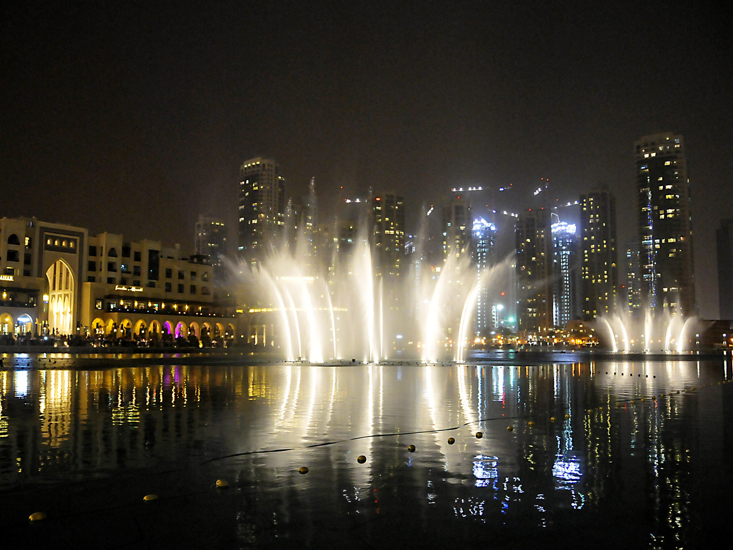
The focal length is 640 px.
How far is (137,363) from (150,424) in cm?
3386

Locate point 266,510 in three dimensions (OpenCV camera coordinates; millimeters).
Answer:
(-1274, 3013, 8175)

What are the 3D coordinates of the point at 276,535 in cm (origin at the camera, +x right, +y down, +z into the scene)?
(-100, 292, 712)

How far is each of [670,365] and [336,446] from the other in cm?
4619

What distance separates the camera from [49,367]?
1580 inches

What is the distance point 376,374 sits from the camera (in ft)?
123

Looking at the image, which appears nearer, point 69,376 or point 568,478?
point 568,478

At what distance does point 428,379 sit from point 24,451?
23.7 metres

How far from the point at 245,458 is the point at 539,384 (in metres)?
21.6

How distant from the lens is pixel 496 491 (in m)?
9.11

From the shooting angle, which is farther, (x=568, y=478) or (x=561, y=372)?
(x=561, y=372)

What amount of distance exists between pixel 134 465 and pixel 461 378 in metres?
24.7

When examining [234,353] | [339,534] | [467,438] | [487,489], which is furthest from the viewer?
[234,353]

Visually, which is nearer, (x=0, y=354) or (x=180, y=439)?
(x=180, y=439)

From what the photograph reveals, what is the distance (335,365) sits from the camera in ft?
159

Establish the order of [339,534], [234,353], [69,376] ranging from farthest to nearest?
1. [234,353]
2. [69,376]
3. [339,534]

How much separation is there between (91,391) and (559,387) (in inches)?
762

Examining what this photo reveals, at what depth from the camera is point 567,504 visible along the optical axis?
8.44 meters

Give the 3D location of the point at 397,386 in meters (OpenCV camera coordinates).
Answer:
(1.36, 4.95, 28.11)

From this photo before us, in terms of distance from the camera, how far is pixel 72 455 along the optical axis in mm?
11569

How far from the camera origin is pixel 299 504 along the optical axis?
8.40m

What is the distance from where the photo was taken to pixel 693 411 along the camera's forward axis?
62.7 ft

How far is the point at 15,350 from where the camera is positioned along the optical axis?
227ft
